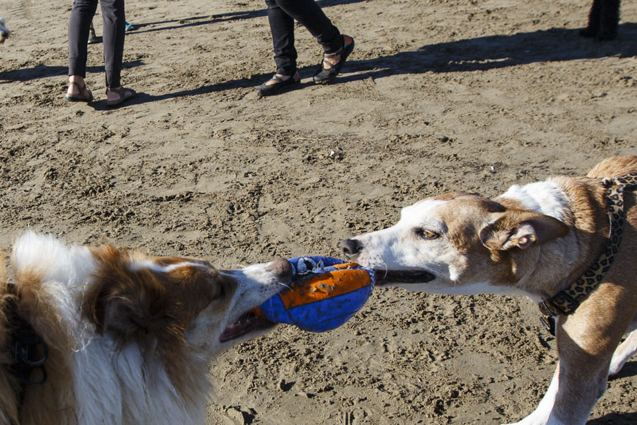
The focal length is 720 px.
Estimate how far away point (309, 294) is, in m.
2.195
